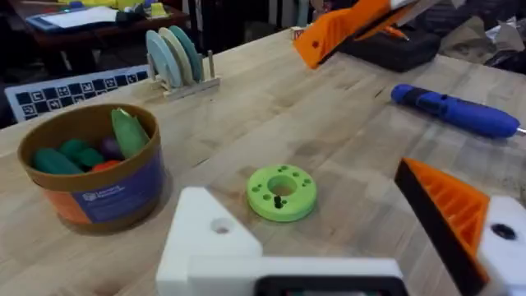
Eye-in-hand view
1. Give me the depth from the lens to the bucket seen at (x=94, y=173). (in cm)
About 28.1 cm from the camera.
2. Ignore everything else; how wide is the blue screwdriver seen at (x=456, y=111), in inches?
Close to 1.8 in.
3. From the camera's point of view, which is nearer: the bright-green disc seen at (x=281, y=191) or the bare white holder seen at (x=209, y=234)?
The bare white holder is closer.
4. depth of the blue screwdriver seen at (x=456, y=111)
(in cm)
It's roughly 51.5 cm from the lens.
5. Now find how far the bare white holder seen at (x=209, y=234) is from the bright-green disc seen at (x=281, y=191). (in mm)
About 292 mm.
